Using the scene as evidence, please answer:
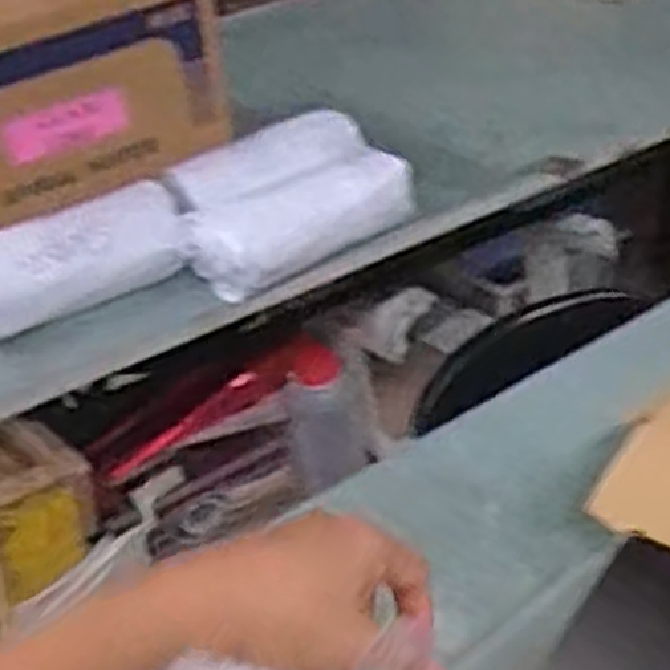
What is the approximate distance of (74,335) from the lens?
1.271 metres

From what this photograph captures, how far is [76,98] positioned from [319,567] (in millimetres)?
1050

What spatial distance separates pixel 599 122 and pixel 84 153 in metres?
1.296

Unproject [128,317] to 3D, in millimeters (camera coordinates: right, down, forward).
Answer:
(-249, -18, 1280)

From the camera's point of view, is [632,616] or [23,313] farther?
[23,313]

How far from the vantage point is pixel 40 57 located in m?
1.301

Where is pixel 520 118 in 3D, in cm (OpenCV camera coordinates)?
(38.4, -44.0, 224.5)

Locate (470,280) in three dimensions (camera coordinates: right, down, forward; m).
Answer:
(0.265, -0.102, 2.087)

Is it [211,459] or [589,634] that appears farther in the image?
[211,459]

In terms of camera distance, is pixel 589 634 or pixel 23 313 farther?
pixel 23 313

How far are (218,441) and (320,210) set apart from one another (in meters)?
0.657

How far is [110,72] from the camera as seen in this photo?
134.5cm

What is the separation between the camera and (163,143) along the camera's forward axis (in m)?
1.380

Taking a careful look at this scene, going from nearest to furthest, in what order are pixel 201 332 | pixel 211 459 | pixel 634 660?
pixel 634 660, pixel 201 332, pixel 211 459

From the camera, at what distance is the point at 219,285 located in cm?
124.6

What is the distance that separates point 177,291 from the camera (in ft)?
4.207

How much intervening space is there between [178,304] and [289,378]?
542 mm

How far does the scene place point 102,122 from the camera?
1357 millimetres

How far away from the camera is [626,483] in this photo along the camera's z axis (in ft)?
2.065

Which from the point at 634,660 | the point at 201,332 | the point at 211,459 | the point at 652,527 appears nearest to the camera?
the point at 634,660

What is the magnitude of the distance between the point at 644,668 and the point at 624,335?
0.376 m

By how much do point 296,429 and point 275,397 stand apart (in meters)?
0.068

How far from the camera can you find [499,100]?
222.4 cm
